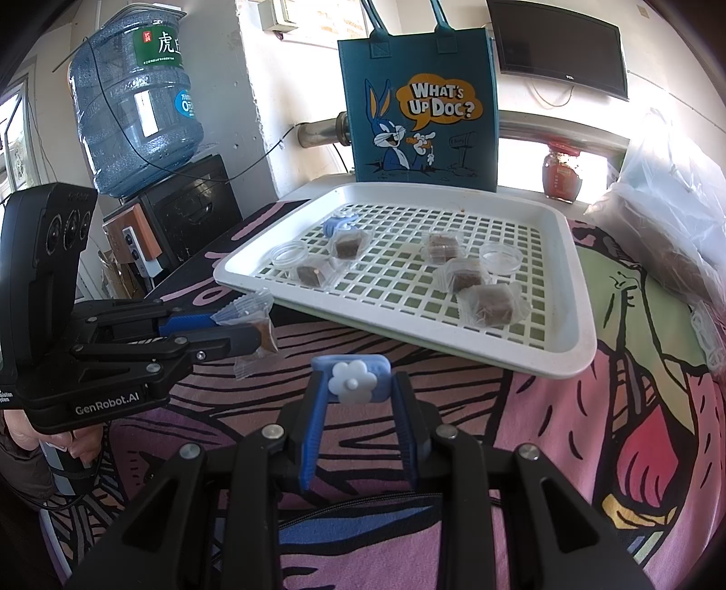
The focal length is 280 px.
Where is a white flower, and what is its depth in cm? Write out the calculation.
Position in the image: (354, 384)
Endpoints: (350, 362), (354, 404)
Span in the image = √((354 − 350)² + (404 − 362)²) = 42 px
Actual span ≈ 1.9 cm
Depth = focal length × actual span ÷ span in the image = 280 × 1.9 ÷ 42 = 12.7 cm
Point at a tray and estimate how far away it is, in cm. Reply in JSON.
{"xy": [386, 293], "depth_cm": 21.5}
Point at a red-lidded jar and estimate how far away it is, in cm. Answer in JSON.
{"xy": [561, 169], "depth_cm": 33.5}
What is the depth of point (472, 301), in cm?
17.6
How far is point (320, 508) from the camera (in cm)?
11.2
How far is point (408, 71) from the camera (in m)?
0.328
